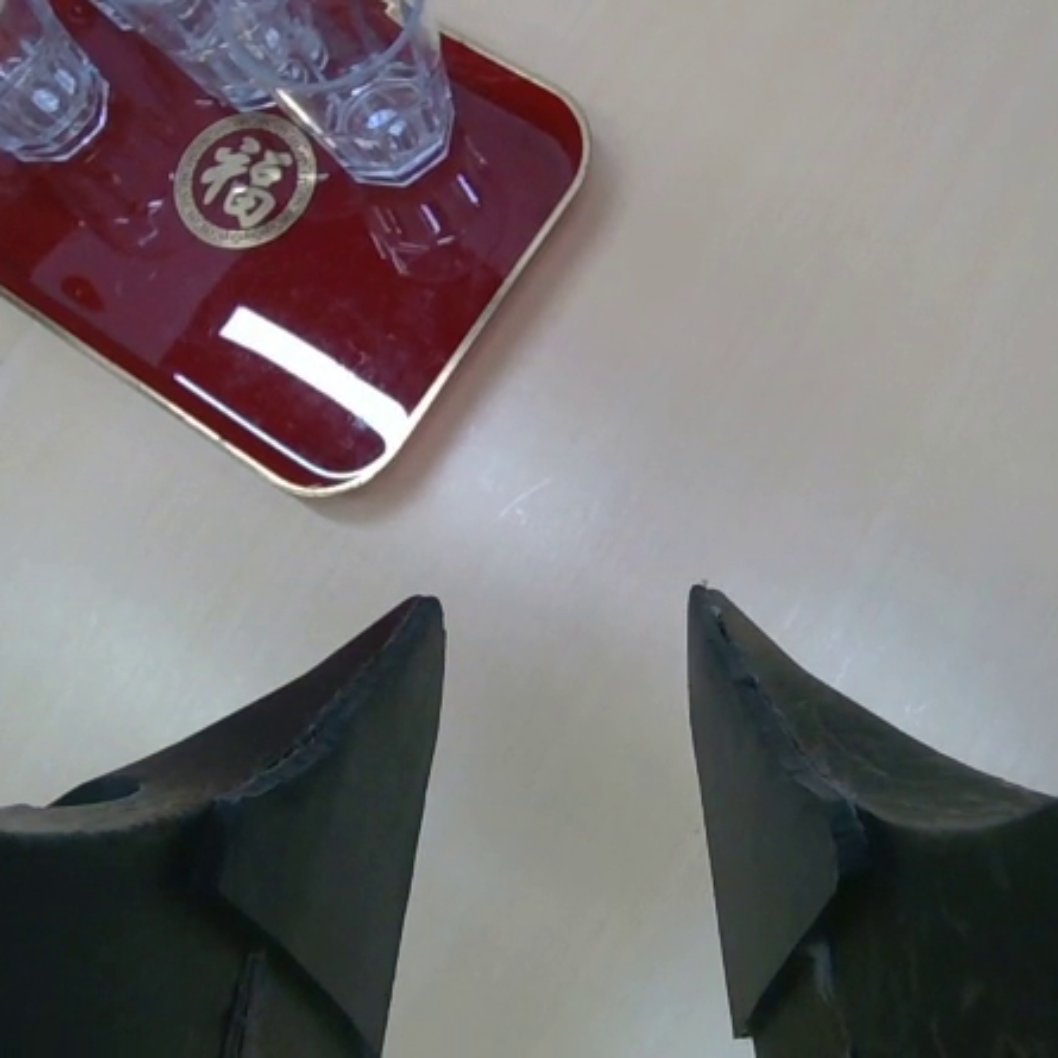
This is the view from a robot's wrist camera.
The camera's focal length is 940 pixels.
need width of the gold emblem 55 mm
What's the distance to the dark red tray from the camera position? 334 mm
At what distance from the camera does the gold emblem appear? 349 mm
